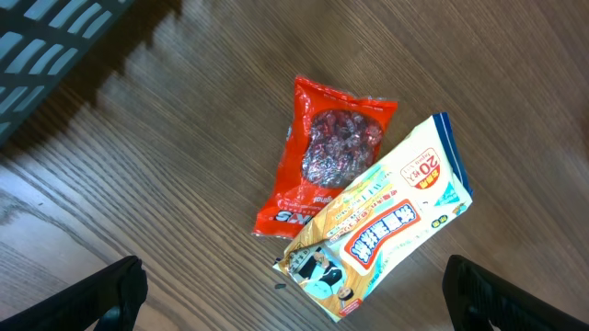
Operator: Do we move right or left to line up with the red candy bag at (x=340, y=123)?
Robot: right
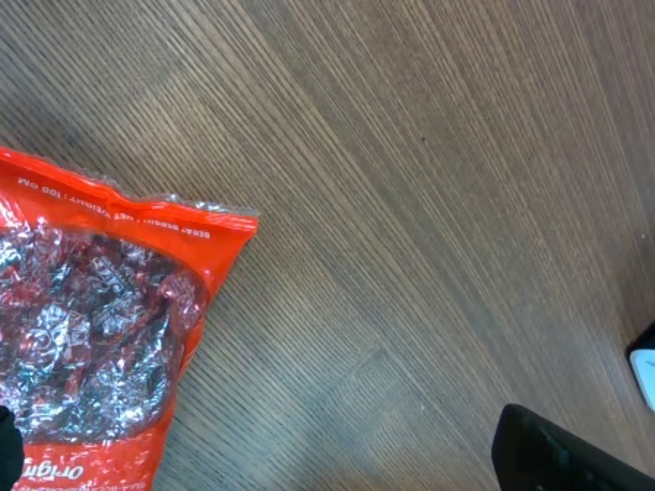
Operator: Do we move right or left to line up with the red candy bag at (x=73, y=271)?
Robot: left
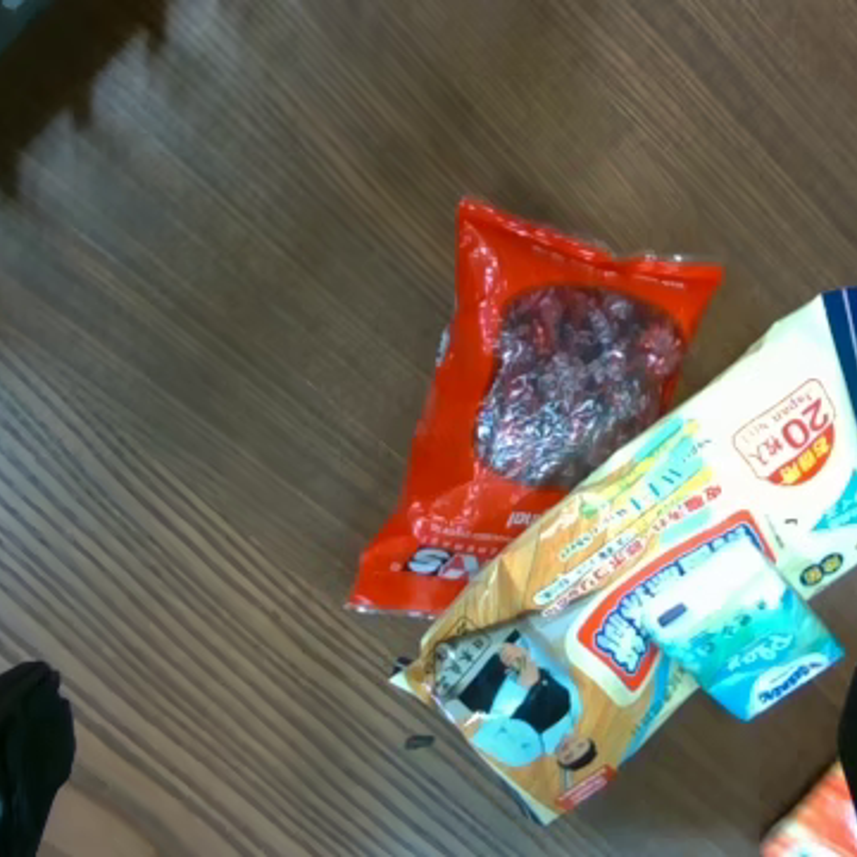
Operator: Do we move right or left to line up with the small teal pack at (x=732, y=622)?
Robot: right
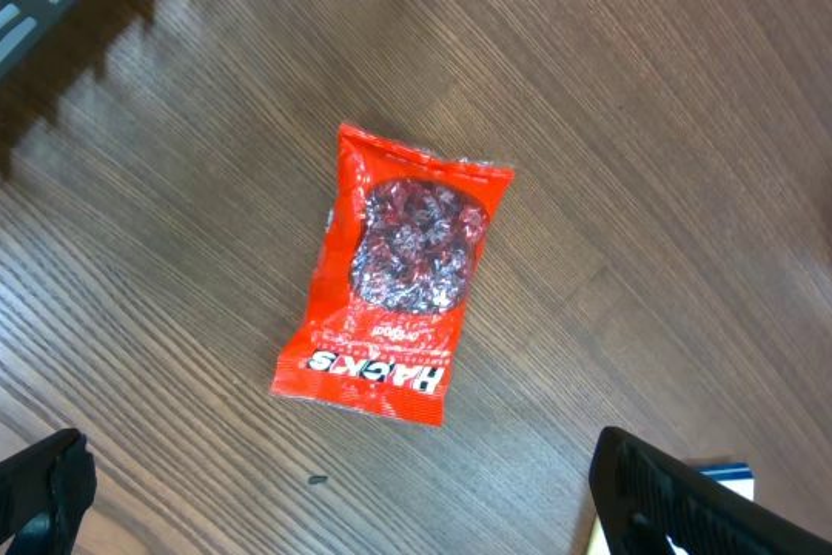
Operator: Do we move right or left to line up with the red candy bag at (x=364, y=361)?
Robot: right
